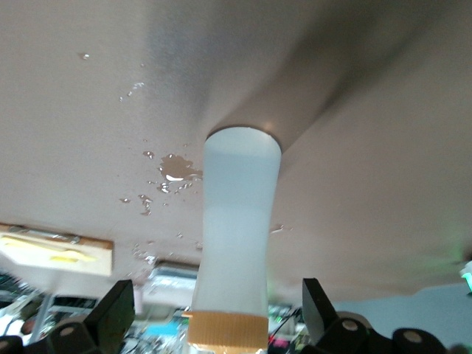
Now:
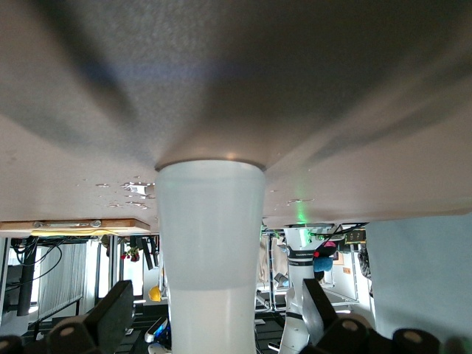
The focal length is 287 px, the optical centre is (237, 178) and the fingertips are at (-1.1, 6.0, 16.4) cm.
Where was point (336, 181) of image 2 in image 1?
[321, 191]
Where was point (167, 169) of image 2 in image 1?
[220, 134]
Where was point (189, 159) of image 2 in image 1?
[241, 125]
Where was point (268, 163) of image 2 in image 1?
[286, 144]
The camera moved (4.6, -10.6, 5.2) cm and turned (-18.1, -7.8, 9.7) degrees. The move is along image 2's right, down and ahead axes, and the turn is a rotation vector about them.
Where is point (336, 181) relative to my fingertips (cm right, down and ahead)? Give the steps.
Match in image 1: (321, 191)
Lens distortion: small
Corrected for the turn = (321, 191) rotated by (18.1, 7.8, -9.7) degrees = (364, 77)
Disparity in y = 77 − 181 = -104 px
Pixels from centre = 77 − 178 = -101 px
Depth = (focal length × move down − pixels from centre × move ahead) ÷ disparity = (287 × (-10.6) − (-101) × 5.2) ÷ (-104) = (-3042.2 − (-525.2)) ÷ (-104) = -2517 ÷ (-104) = 24.2 cm
Right of the camera = (x − centre x) × depth ÷ focal length = (336 − 237) × 24.2 ÷ 287 = 8.3 cm
Down from the camera = (y − centre y) × depth ÷ focal length = (181 − 178) × 24.2 ÷ 287 = 0.3 cm
Offset = (right, down, depth) − fingertips = (8.3, 0.3, 24.2) − (-1.1, 6.0, 16.4) = (9.4, -5.7, 7.8) cm
Between the fingers? no
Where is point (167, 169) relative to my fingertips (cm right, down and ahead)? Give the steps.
Match in image 1: (220, 134)
Lens distortion: small
Corrected for the turn = (220, 134) rotated by (18.1, 7.8, -9.7) degrees = (243, 34)
Disparity in y = 34 − 169 = -135 px
Pixels from centre = 34 − 178 = -144 px
Depth = (focal length × move down − pixels from centre × move ahead) ÷ disparity = (287 × (-10.6) − (-144) × 5.2) ÷ (-135) = (-3042.2 − (-748.8)) ÷ (-135) = -2293.4 ÷ (-135) = 17.0 cm
Right of the camera = (x − centre x) × depth ÷ focal length = (167 − 237) × 17.0 ÷ 287 = -4.1 cm
Down from the camera = (y − centre y) × depth ÷ focal length = (169 − 178) × 17.0 ÷ 287 = -0.5 cm
Offset = (right, down, depth) − fingertips = (-4.1, -0.5, 17.0) − (-1.1, 6.0, 16.4) = (-3.0, -6.5, 0.6) cm
Between the fingers? no
